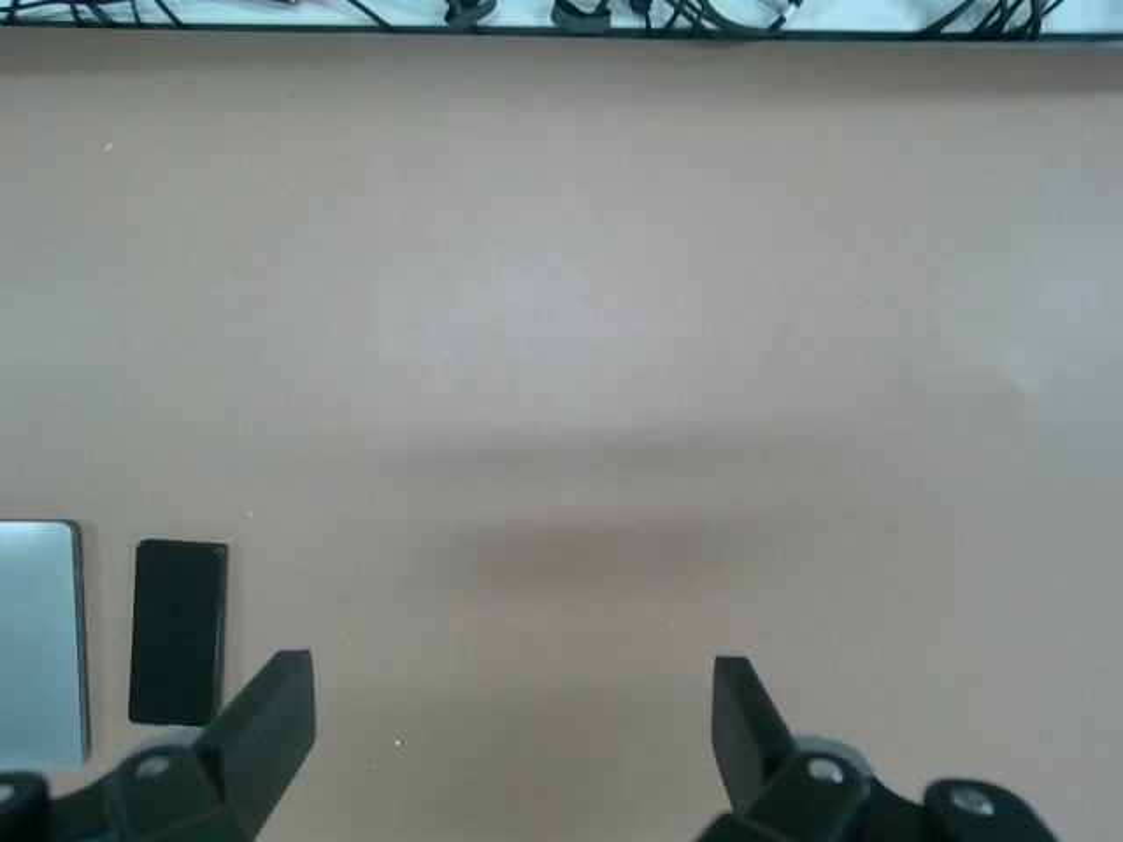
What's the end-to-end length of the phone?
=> Approximately 157 mm.
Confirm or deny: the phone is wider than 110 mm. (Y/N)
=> N.
